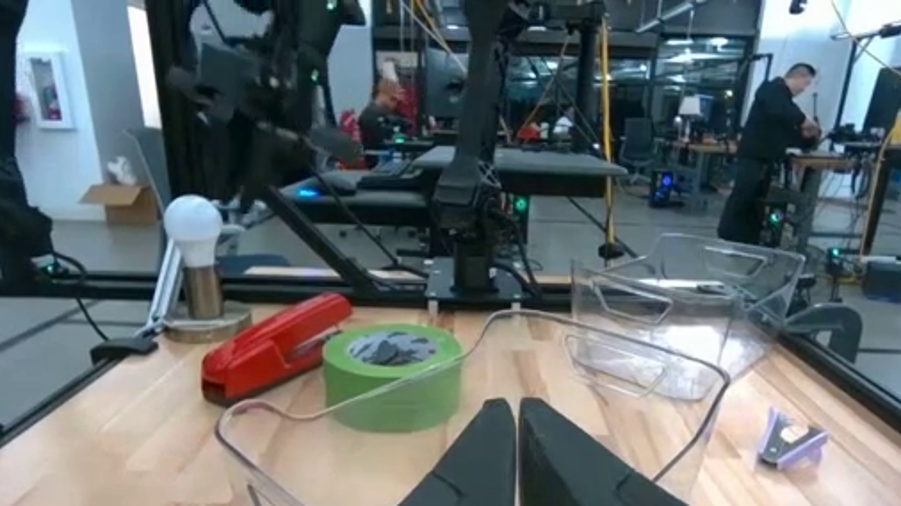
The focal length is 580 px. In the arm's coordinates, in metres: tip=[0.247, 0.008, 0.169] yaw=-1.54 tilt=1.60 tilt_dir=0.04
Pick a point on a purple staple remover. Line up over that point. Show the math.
Purple staple remover: at (786, 448)
Where the gripper would land: below the picture
Offset right in the picture ≈ 0.242 m
Offset up in the picture ≈ 0.289 m
Picture right, in the arm's axes = (cos(yaw), sin(yaw)) = (cos(-1.54), sin(-1.54)) = (0.031, -1.000)
Picture up, in the arm's axes = (-sin(yaw), cos(yaw)) = (1.000, 0.031)
Move = offset right · picture right + offset up · picture up = 0.242 · (0.031, -1.000) + 0.289 · (1.000, 0.031) = (0.297, -0.233) m
Target = tip + move = (0.247, 0.008) + (0.297, -0.233) = (0.544, -0.225) m
Distance to move = √(0.297² + (-0.233)²) = 0.377 m
Lined up before the move (within 0.02 m)? 0.377 ≥ 0.02, so no
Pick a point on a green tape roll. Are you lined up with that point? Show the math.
Green tape roll: at (415, 348)
Where the gripper would land: below the picture
Offset right in the picture ≈ -0.048 m
Offset up in the picture ≈ 0.380 m
Picture right, in the arm's axes = (cos(yaw), sin(yaw)) = (cos(-1.54), sin(-1.54)) = (0.031, -1.000)
Picture up, in the arm's axes = (-sin(yaw), cos(yaw)) = (1.000, 0.031)
Move = offset right · picture right + offset up · picture up = -0.048 · (0.031, -1.000) + 0.380 · (1.000, 0.031) = (0.379, 0.060) m
Target = tip + move = (0.247, 0.008) + (0.379, 0.060) = (0.626, 0.068) m
Distance to move = √(0.379² + 0.060²) = 0.384 m
Lined up (within 0.02 m)? 0.384 ≥ 0.02, so no
